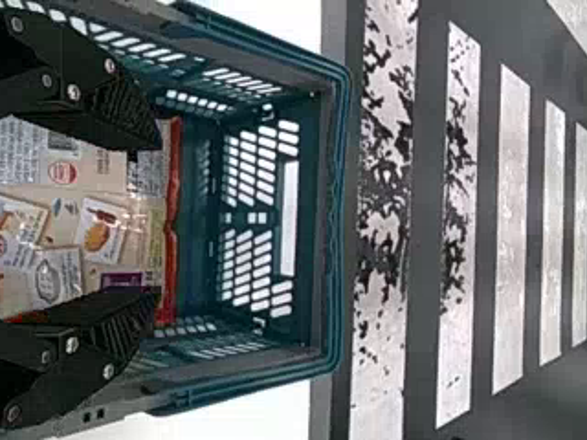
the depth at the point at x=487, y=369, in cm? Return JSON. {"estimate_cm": 257.7}
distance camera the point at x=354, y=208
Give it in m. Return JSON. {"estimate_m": 1.683}
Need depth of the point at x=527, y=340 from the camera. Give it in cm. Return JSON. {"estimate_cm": 305.7}
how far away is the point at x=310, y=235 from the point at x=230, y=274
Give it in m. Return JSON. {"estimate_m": 0.107}
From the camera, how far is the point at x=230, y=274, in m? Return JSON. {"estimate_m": 0.354}
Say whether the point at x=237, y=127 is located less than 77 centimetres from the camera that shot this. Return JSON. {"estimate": true}
